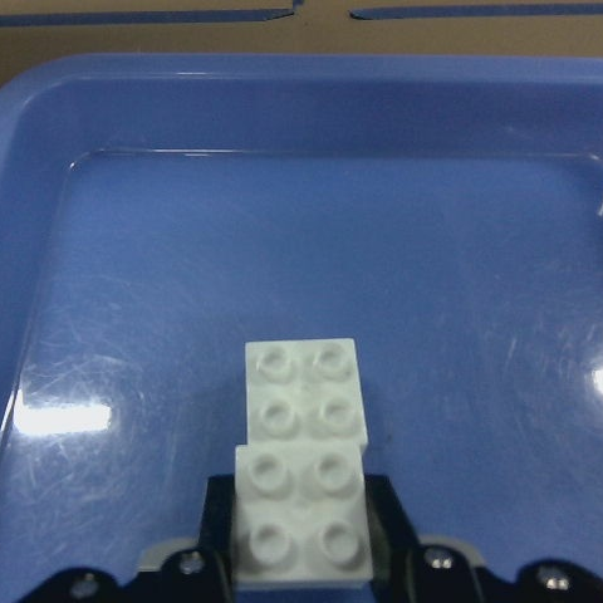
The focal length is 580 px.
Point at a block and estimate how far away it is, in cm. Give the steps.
Pixel: (304, 388)
Opposite edges: (248, 397), (361, 394)
Size in the image = sqrt((361 - 248)^2 + (397 - 394)^2) = 113 px
True size ≈ 3.1 cm
Depth = focal length * true size / size in the image = 580 * 3.1 / 113 = 15.9 cm
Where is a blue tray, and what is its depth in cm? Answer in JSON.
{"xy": [153, 214], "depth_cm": 22.4}
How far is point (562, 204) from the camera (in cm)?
22.4
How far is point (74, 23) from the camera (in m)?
0.29
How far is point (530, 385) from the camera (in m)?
0.18
